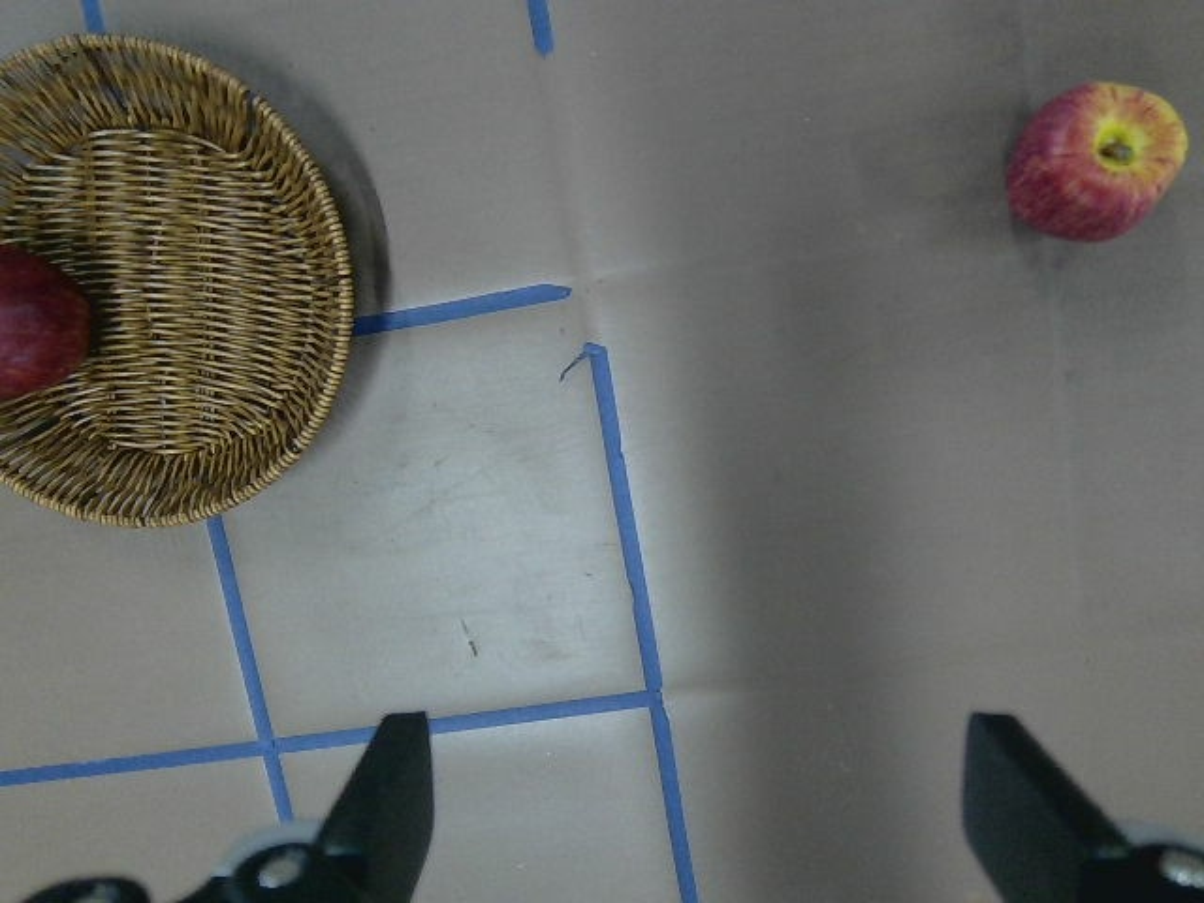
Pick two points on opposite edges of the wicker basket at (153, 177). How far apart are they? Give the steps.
True size: about 24.1 cm
Edges: (176, 49), (176, 523)
Size in the image = 523 - 49 = 474 px
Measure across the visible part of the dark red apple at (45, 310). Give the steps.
True size: about 6.6 cm
Edges: (45, 260), (45, 388)
Size in the image = 388 - 260 = 128 px
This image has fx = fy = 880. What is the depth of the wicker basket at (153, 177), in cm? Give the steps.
Depth = focal length * true size / size in the image = 880 * 24.1 / 474 = 44.7 cm
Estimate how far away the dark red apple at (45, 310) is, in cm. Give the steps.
Depth = focal length * true size / size in the image = 880 * 6.6 / 128 = 45.4 cm
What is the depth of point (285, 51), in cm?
45.5
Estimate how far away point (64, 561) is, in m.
0.517
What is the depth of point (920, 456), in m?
0.477
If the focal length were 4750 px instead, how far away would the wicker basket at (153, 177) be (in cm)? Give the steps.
Depth = focal length * true size / size in the image = 4750 * 24.1 / 474 = 241.5 cm
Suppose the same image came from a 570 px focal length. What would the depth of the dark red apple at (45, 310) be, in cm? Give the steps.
Depth = focal length * true size / size in the image = 570 * 6.6 / 128 = 29.4 cm
